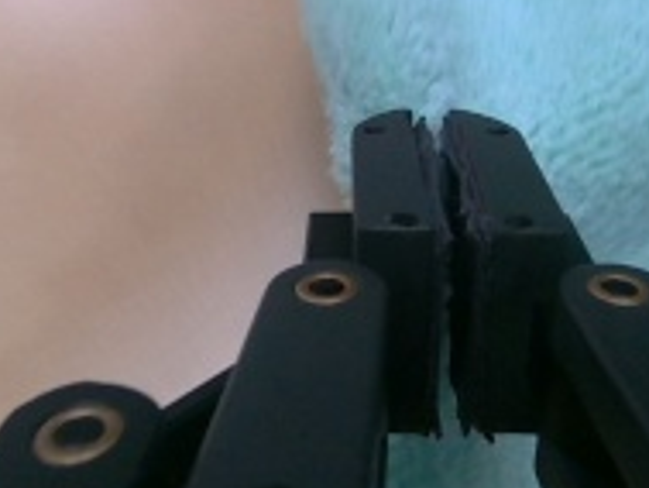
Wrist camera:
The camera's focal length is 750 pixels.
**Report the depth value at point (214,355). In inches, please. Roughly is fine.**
Point (214,355) sits about 8 inches away.

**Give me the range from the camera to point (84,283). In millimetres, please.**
I'd estimate 205 millimetres.

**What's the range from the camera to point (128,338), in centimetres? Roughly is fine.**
It's 20 centimetres away.

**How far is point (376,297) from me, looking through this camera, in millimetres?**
Roughly 78 millimetres.

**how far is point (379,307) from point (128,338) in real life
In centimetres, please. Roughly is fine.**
That's roughly 13 centimetres.

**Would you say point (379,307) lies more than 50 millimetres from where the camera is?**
yes

